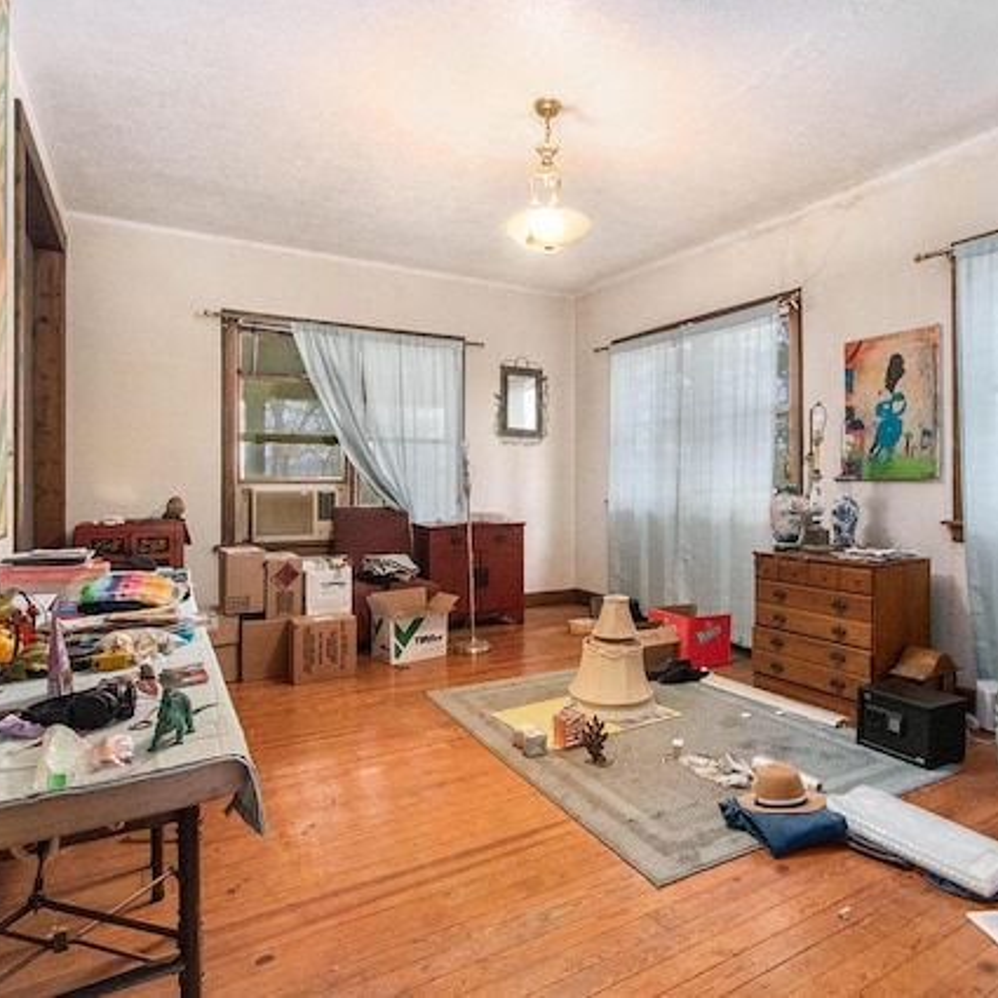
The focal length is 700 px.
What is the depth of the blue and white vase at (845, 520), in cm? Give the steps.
Opposite edges: (845, 493), (845, 547)
Physical size ≈ 27.8 cm
Size in the image = 547 - 493 = 54 px
Distance from the camera = focal length × physical size / size in the image = 700 × 27.8 / 54 = 360.4 cm
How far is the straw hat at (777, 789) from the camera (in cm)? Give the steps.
Opposite edges: (748, 787), (827, 800)
Physical size ≈ 26.1 cm
Size in the image = √((827 - 748)² + (800 - 787)²) = 80 px
Distance from the camera = focal length × physical size / size in the image = 700 × 26.1 / 80 = 228.4 cm
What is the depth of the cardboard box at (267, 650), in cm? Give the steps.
Opposite edges: (264, 618), (264, 681)
Physical size ≈ 35.1 cm
Size in the image = 681 - 618 = 63 px
Distance from the camera = focal length × physical size / size in the image = 700 × 35.1 / 63 = 390.0 cm
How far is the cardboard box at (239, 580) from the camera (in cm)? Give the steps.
Opposite edges: (241, 545), (241, 615)
Physical size ≈ 39.6 cm
Size in the image = 615 - 545 = 70 px
Distance from the camera = focal length × physical size / size in the image = 700 × 39.6 / 70 = 396.0 cm
